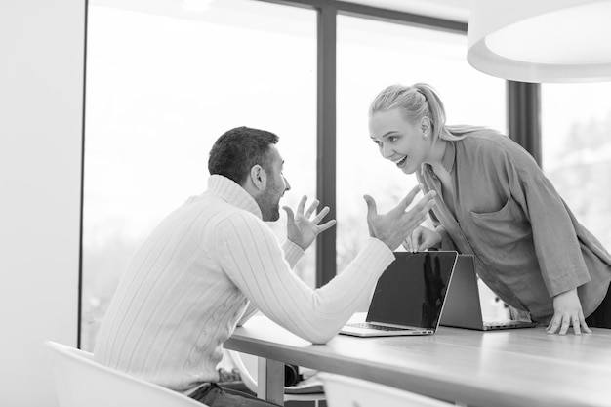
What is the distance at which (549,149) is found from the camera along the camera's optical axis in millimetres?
4477

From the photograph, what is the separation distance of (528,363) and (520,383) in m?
0.23

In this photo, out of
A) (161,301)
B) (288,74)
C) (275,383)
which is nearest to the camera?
(161,301)

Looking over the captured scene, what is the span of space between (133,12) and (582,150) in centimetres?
264

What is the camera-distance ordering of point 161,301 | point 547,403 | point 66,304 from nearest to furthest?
point 547,403 → point 161,301 → point 66,304

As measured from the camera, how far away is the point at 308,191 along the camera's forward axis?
3.89 m

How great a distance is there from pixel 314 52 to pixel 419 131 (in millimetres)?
1991

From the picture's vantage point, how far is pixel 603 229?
414 cm

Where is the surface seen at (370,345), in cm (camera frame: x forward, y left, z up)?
(163, -15, -32)

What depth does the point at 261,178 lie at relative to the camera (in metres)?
1.82

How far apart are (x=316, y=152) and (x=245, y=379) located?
149cm

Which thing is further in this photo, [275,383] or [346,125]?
[346,125]

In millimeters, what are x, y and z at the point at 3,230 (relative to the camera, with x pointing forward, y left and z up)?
(3125, 1294, -117)

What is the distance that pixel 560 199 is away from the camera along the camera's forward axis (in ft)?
6.46

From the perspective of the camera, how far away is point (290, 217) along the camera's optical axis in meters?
2.07

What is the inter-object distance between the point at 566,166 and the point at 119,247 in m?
2.65

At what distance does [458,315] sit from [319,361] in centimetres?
69

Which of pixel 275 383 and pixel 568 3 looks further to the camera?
pixel 275 383

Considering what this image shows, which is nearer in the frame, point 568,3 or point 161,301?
point 568,3

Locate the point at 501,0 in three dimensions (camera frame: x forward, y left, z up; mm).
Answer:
(1238, -332, 345)

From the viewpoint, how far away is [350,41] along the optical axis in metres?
4.13

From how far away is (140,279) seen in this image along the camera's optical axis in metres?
1.60

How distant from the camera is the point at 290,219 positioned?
2.08 metres
